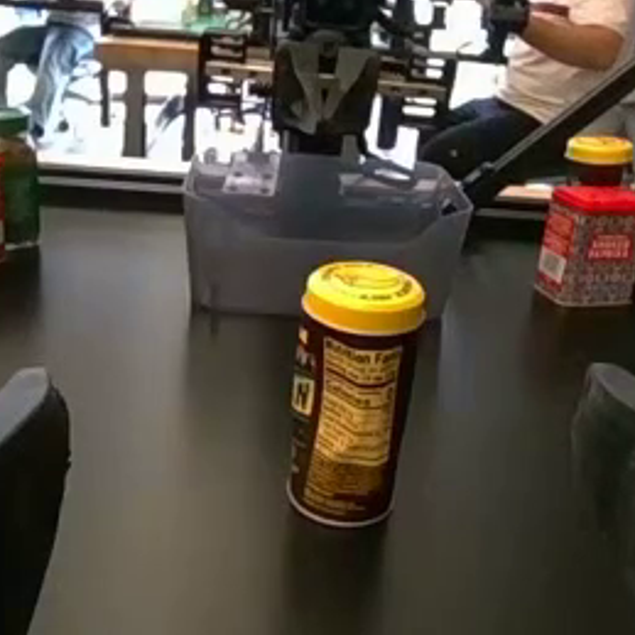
The longest measurement of the yellow-lidded jar located at (364,302) is around 4.7 inches.
To grasp the yellow-lidded jar located at (364,302), the gripper must open about 2.0 inches.
The Euclidean distance from the red spice tin located at (592,248) to the yellow-lidded jar located at (364,302) measures 13.2 inches.
Of the yellow-lidded jar located at (364,302) and the red spice tin located at (592,248), the camera is farther from the red spice tin.
